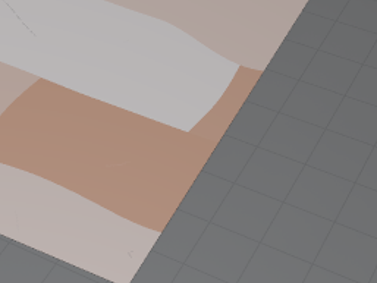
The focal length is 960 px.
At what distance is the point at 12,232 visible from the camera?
350mm

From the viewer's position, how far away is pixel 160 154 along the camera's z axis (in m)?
0.372

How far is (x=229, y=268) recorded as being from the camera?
33.7cm

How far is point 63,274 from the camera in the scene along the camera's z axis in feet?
1.109
